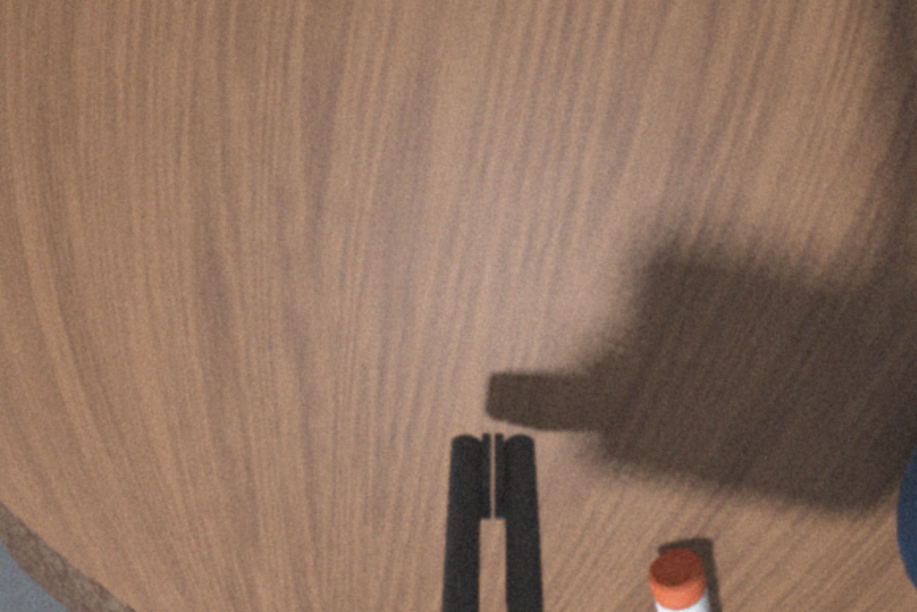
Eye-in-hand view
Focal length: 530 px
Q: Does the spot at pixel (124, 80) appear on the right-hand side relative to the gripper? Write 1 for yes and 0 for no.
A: 0
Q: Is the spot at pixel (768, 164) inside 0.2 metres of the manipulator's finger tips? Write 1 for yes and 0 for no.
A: 1
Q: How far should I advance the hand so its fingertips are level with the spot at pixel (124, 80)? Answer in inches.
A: 2.6 inches from the fingertips.
